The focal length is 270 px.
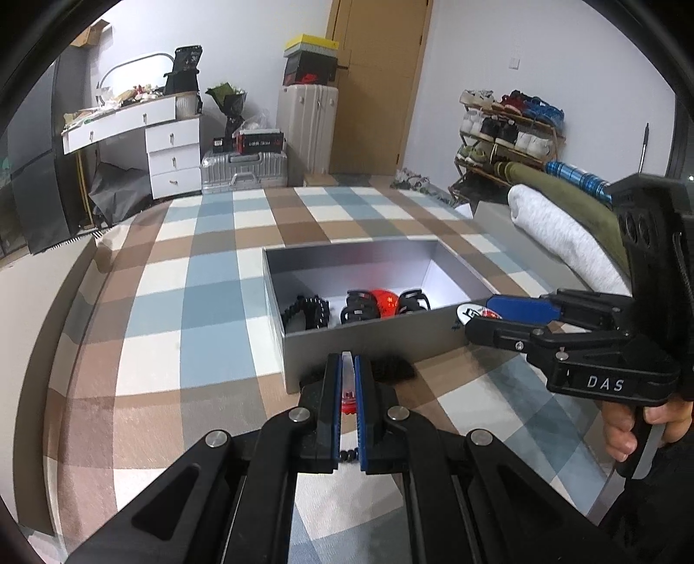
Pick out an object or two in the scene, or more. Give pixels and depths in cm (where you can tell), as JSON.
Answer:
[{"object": "black coiled band", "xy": [306, 309]}, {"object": "open grey box", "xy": [373, 342], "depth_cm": 17.4}, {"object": "red badge", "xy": [385, 303]}]

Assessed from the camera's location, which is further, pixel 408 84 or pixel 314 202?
pixel 408 84

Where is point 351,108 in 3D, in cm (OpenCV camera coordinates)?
(3.9, -148.9, 174.0)

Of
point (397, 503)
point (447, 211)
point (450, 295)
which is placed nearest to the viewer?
point (397, 503)

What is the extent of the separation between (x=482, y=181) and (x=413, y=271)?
1581 millimetres

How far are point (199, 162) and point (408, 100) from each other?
1.788 metres

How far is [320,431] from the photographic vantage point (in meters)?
0.072

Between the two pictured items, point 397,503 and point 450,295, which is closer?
point 397,503

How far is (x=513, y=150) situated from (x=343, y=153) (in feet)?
4.449

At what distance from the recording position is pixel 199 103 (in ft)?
3.582

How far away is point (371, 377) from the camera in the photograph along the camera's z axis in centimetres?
9.8

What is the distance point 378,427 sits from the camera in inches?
2.91

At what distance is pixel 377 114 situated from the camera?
1.842 metres

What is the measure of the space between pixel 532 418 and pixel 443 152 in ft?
6.926

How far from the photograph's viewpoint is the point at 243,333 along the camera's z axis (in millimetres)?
217

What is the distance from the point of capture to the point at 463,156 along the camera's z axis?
1.391m

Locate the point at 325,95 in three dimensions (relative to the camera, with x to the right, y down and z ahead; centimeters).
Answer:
(-12.5, -116.5, 122.8)

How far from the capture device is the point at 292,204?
1.462ft
